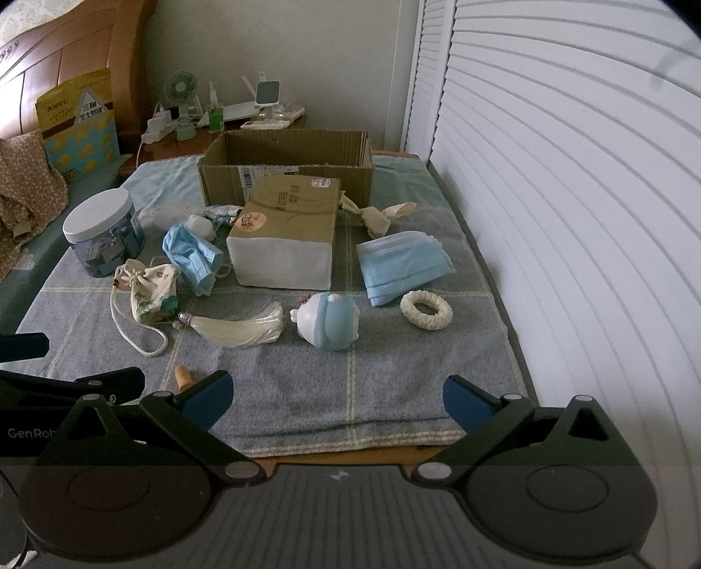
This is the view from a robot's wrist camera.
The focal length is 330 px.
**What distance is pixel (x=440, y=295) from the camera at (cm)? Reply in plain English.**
Pixel (x=440, y=295) has a depth from the camera of 31.6cm.

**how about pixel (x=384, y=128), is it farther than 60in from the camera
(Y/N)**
N.

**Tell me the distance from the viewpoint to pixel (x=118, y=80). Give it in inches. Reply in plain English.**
Pixel (x=118, y=80) has a depth from the camera of 24.0in.

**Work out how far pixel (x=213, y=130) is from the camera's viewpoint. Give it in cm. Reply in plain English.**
Looking through the camera, pixel (x=213, y=130) is about 79.1cm away.

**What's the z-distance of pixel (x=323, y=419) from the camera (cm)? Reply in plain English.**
Looking through the camera, pixel (x=323, y=419) is about 22.4cm away.

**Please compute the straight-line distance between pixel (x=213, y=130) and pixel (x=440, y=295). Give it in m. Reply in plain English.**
The Euclidean distance from pixel (x=213, y=130) to pixel (x=440, y=295) measures 0.826m.

